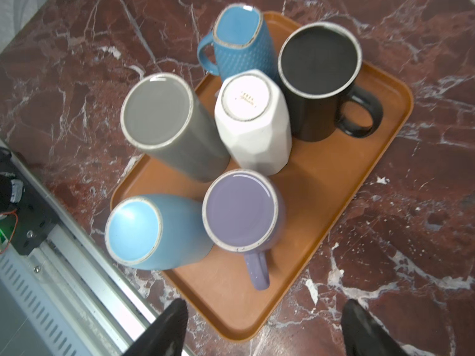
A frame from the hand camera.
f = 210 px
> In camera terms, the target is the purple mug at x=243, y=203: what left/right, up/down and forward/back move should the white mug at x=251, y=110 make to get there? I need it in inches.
left 0.3, down 3.1 and forward 0.4
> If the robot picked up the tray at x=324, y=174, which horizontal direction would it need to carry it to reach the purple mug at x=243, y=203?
left
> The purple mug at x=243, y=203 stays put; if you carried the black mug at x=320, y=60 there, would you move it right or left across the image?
left
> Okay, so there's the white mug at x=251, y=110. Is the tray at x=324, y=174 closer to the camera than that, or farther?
farther
